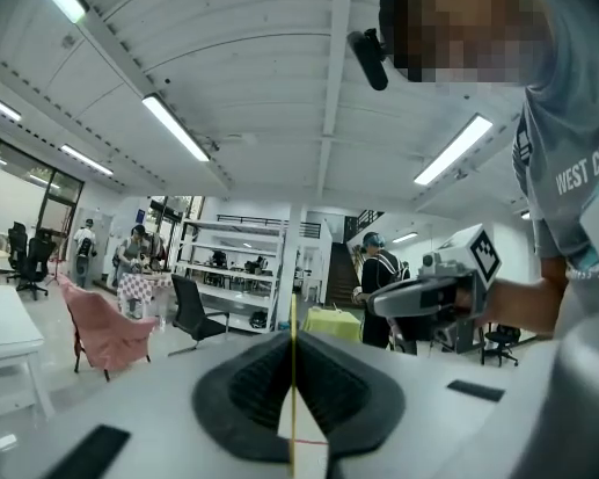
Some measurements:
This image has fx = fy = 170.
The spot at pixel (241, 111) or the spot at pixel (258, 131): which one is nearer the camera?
The spot at pixel (241, 111)

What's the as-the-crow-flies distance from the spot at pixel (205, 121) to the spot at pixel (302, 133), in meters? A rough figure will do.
Around 1.2 metres

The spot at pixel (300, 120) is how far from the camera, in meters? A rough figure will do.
Around 1.8 metres

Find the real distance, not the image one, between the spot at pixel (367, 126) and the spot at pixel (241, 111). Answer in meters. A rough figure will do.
Around 1.4 metres

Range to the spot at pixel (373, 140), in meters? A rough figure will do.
Around 1.9 metres

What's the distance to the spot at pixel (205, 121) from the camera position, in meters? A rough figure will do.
Around 1.8 metres

